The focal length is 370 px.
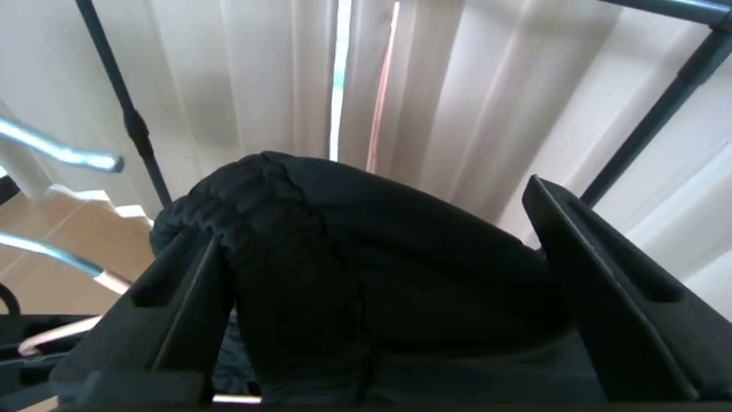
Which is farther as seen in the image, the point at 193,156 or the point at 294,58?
the point at 193,156

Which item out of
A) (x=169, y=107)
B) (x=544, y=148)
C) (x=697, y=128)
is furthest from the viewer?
(x=169, y=107)

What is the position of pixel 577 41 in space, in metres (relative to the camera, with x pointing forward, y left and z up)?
(0.524, -0.309, 0.238)

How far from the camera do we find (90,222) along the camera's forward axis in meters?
1.328

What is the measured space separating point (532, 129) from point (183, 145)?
2.571 ft

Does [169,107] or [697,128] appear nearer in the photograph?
[697,128]

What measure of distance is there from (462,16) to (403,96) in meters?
0.167

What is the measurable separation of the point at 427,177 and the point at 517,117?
23.0cm

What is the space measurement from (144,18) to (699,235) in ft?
3.532

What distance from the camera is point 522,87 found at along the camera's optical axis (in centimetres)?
60.3

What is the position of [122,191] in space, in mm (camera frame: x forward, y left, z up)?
(1090, 717, 46)

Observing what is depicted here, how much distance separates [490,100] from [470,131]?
0.071 metres

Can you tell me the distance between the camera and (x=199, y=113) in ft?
2.644

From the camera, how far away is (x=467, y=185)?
794 millimetres

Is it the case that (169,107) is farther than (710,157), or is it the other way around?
(169,107)

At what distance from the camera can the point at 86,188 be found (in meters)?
1.202

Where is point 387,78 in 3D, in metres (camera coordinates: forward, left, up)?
(0.655, -0.043, 0.229)

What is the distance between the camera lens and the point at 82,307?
45.84 inches

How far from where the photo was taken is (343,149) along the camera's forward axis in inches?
31.65

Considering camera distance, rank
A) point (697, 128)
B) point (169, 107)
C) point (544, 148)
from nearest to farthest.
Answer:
point (697, 128)
point (544, 148)
point (169, 107)

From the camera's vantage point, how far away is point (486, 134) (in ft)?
2.250

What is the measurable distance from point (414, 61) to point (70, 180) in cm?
123.2

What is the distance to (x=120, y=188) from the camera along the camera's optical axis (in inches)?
42.43
